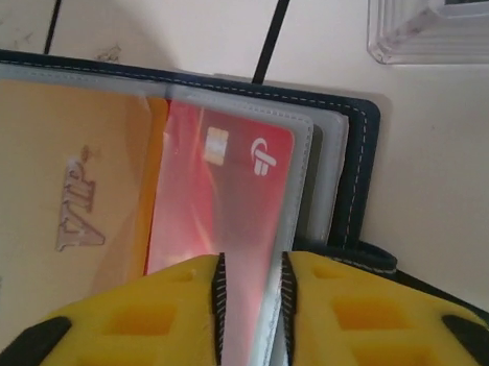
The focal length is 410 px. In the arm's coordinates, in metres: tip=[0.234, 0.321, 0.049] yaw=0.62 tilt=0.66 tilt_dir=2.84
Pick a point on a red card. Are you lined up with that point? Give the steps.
Red card: at (226, 183)
Going straight down, the gripper lands at: (291, 249)
Offset right in the image ≈ -0.022 m
Offset up in the image ≈ 0.018 m
Image right, in the arm's axes = (cos(yaw), sin(yaw)) = (cos(0.62), sin(0.62)) = (0.814, 0.581)
Image up, in the arm's axes = (-sin(yaw), cos(yaw)) = (-0.581, 0.814)
Move = offset right · image right + offset up · image up = -0.022 · (0.814, 0.581) + 0.018 · (-0.581, 0.814) = (-0.028, 0.002) m
Target = tip + move = (0.234, 0.321) + (-0.028, 0.002) = (0.206, 0.323) m
Length of the move = √((-0.028)² + 0.002²) = 0.028 m
Lined up (within 0.02 m)? 0.028 ≥ 0.02, so no
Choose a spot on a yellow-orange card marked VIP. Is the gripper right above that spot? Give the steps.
Yellow-orange card marked VIP: at (69, 213)
Going straight down, the gripper lands at: (291, 249)
Offset right in the image ≈ -0.065 m
Offset up in the image ≈ 0.009 m
Image right, in the arm's axes = (cos(yaw), sin(yaw)) = (cos(0.62), sin(0.62)) = (0.814, 0.581)
Image up, in the arm's axes = (-sin(yaw), cos(yaw)) = (-0.581, 0.814)
Move = offset right · image right + offset up · image up = -0.065 · (0.814, 0.581) + 0.009 · (-0.581, 0.814) = (-0.058, -0.030) m
Target = tip + move = (0.234, 0.321) + (-0.058, -0.030) = (0.176, 0.291) m
Length of the move = √((-0.058)² + (-0.030)²) = 0.065 m
Lined up (within 0.02 m)? 0.065 ≥ 0.02, so no
